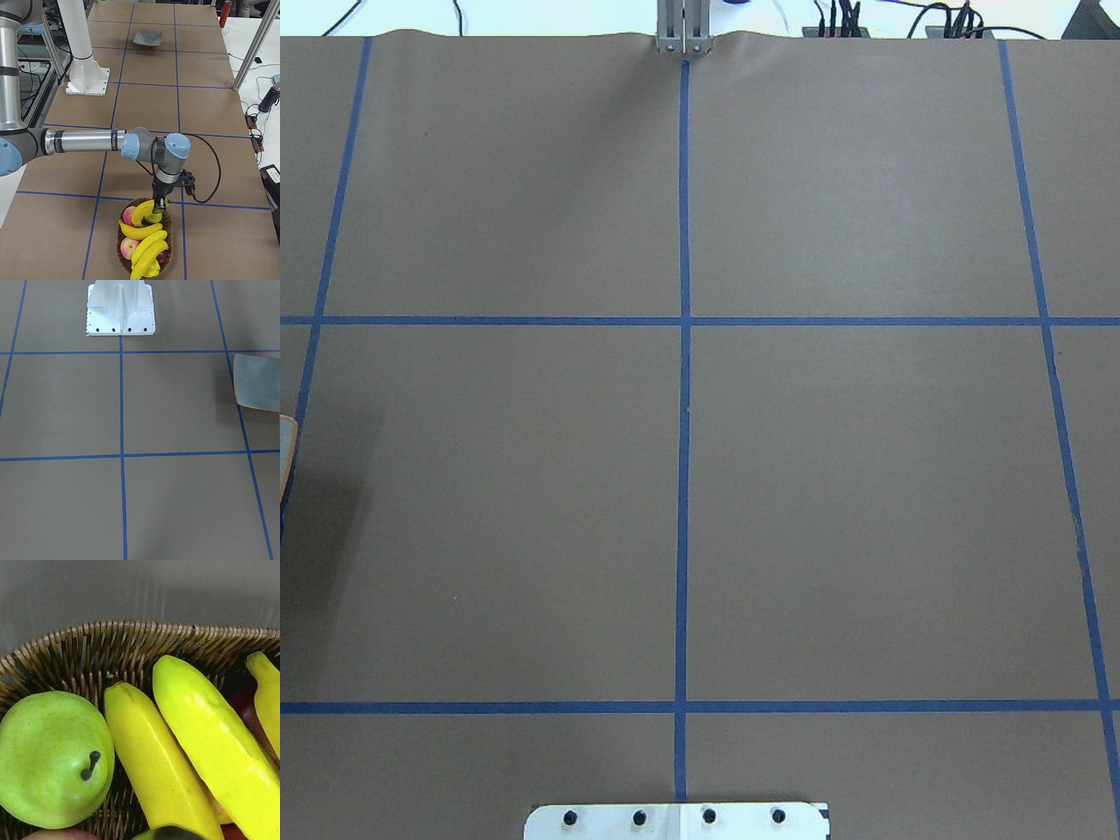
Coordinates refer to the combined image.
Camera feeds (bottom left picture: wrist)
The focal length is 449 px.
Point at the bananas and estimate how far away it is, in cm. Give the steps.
Position in the image: (235, 771)
Endpoints: (223, 809), (274, 767)
Size in pixels = sqrt((274 - 223)^2 + (809 - 767)^2) = 66 px
Actual size ≈ 3.5 cm
Distance = focal length * actual size / size in pixels = 449 * 3.5 / 66 = 23.8 cm
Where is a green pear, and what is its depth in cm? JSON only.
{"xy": [47, 755], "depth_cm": 23.0}
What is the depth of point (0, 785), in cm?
23.6
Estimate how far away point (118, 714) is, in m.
0.260
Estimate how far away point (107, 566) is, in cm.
28.9
